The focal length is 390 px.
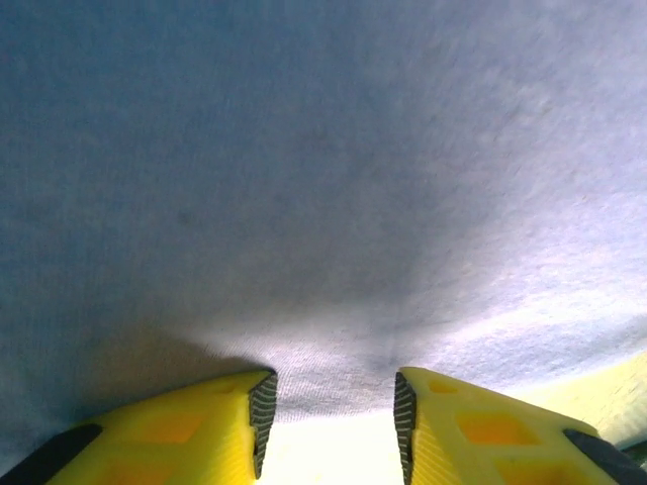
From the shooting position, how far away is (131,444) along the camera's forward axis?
0.059m

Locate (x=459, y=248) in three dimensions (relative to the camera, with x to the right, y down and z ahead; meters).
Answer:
(0.031, 0.001, 0.089)

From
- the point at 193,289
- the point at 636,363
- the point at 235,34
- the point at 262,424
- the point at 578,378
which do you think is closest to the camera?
the point at 235,34

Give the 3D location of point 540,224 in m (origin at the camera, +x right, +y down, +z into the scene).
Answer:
(0.053, -0.004, 0.096)

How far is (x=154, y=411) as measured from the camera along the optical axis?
6.9cm

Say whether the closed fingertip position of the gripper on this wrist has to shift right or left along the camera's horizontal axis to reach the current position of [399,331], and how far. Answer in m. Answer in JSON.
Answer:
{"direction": "right", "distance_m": 0.018}

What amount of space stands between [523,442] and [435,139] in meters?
0.051

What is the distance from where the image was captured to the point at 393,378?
0.374ft

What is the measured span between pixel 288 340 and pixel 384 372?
0.123 ft

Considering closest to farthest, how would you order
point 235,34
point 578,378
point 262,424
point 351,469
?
point 235,34 < point 262,424 < point 351,469 < point 578,378

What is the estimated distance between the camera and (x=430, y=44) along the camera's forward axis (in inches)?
2.26

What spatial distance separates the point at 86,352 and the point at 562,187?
10.3cm

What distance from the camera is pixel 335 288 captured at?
81mm

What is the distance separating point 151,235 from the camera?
5.9cm

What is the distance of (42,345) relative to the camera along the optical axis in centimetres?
6.3

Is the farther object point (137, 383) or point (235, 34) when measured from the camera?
point (137, 383)

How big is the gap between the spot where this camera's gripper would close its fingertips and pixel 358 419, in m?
0.038

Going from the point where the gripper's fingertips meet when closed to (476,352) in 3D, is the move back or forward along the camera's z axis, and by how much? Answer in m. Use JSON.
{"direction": "forward", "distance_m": 0.031}

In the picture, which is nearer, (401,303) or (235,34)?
(235,34)

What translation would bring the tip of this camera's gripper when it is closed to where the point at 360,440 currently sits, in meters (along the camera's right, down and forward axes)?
(0.011, 0.033, 0.040)

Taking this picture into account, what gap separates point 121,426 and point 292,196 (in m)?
0.046

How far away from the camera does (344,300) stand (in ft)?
0.278

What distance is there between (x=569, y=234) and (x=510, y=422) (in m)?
0.059

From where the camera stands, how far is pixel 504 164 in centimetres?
7.8

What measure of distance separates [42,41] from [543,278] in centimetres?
12.2

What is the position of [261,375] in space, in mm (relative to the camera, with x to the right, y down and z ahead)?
(-14, 30, 87)

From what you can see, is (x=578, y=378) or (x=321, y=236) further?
(x=578, y=378)
